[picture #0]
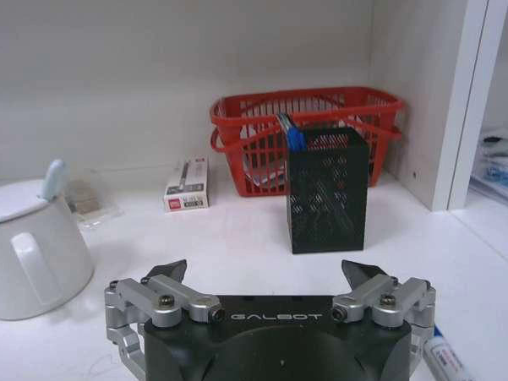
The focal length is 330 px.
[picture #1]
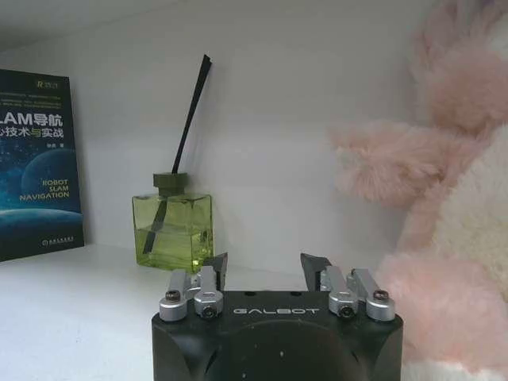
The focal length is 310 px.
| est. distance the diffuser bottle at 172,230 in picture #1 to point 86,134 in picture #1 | 9.2 inches |
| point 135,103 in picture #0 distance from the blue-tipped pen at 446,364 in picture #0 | 21.2 inches |
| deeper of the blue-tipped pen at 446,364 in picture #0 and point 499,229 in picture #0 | point 499,229 in picture #0 |
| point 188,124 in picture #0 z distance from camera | 22.5 inches |
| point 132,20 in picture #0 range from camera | 19.8 inches |
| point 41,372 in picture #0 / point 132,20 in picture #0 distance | 18.9 inches |
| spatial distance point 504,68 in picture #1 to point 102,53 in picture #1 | 17.6 inches |
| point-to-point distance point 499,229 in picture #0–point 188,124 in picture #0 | 18.2 inches |
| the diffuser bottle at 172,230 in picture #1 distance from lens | 14.1 inches |
